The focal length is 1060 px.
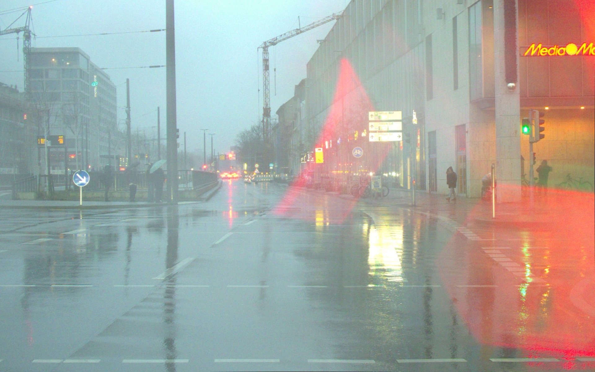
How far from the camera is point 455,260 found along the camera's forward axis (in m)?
56.2

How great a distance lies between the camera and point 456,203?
56.5m

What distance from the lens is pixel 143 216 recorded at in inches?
1568

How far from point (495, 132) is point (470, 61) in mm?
3980

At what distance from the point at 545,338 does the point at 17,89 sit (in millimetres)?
31981

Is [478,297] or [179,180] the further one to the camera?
[478,297]

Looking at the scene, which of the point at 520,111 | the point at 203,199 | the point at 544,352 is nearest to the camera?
the point at 544,352

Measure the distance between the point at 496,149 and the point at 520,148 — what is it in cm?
592

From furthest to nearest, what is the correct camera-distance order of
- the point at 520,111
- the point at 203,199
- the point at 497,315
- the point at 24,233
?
the point at 497,315
the point at 203,199
the point at 520,111
the point at 24,233

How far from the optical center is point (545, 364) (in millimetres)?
8201

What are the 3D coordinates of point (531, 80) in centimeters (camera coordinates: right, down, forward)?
(1075, -460, 4846)

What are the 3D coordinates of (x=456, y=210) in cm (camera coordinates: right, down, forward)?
(857, 148, 5664)

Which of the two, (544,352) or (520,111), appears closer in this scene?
(544,352)

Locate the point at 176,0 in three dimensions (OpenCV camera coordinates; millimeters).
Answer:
(-5106, -7738, 45601)

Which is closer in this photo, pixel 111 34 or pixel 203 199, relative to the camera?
pixel 111 34

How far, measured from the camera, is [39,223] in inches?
1536

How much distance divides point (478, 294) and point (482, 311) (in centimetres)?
534

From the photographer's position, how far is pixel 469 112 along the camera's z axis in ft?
173

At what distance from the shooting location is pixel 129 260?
39537 mm

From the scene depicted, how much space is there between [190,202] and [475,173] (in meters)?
18.5

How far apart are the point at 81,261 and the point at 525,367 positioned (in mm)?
32747

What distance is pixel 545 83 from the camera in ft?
159

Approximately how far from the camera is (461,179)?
49.0 m
